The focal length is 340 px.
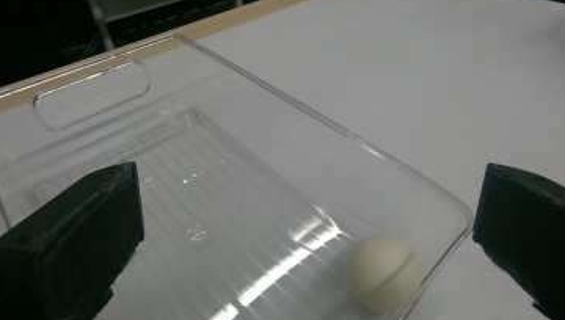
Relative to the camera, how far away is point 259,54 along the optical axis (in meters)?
0.420

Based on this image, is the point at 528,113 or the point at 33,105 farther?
the point at 528,113

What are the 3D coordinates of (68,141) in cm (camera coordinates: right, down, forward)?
(-19.6, -1.7, 30.7)

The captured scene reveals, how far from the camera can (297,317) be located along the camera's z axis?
19.9cm

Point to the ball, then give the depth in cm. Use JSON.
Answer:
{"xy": [383, 272], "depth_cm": 17.1}

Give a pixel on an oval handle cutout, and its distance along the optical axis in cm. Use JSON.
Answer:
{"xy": [91, 96], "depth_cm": 31.3}

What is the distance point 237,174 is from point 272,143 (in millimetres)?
47

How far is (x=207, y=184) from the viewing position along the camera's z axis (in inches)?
10.62

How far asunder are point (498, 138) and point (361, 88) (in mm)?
137

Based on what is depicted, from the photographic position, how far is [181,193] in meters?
0.263

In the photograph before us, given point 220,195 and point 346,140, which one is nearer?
point 346,140

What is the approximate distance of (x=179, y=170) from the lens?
0.281m

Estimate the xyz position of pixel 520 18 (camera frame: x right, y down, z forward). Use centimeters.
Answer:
(34.2, -20.4, 48.6)

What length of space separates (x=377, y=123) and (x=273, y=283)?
18.5 centimetres

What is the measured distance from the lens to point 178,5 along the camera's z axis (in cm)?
201.3

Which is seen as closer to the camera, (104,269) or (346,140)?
(104,269)

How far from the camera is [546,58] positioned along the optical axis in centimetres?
40.7

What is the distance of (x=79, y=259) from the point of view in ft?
0.204
